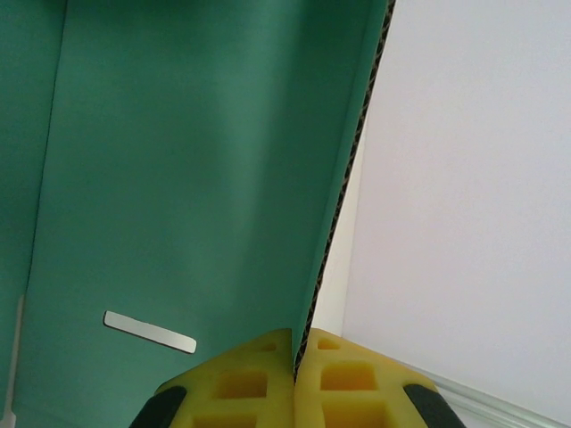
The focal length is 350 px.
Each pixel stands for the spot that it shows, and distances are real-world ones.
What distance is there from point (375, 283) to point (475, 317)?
15.7cm

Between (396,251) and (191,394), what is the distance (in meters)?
0.521

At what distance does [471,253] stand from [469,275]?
0.035 m

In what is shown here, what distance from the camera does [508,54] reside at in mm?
378

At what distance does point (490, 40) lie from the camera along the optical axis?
0.381 metres

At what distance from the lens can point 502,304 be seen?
487 millimetres

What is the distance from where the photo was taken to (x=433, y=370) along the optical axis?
0.594 m

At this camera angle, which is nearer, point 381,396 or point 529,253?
point 381,396

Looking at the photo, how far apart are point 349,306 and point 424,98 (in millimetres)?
377

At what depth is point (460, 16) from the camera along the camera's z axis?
1.267ft

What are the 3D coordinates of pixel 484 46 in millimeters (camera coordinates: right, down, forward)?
(220, -186, 386)

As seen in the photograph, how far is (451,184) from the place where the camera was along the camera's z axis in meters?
0.464

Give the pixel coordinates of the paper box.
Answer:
(197, 178)

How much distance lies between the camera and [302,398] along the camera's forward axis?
2.38 inches

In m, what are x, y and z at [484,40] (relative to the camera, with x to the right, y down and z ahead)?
(0.219, -0.192, 0.384)

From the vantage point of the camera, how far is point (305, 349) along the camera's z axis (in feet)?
0.249

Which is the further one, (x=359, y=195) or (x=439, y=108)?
(x=359, y=195)

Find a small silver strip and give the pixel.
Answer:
(149, 333)
